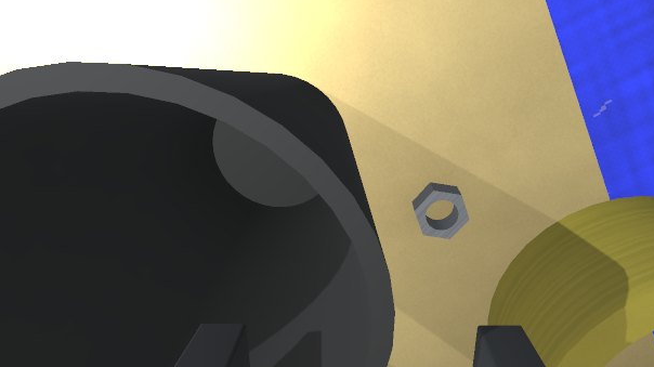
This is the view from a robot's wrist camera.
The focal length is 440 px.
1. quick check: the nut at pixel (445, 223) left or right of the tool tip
right
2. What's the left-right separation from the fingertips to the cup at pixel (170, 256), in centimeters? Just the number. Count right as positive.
-4.7
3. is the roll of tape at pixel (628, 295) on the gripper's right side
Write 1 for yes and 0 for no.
1
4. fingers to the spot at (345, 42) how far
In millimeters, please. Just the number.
94
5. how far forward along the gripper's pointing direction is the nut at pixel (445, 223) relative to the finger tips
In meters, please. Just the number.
0.075
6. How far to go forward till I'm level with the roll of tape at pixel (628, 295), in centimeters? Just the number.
3.4
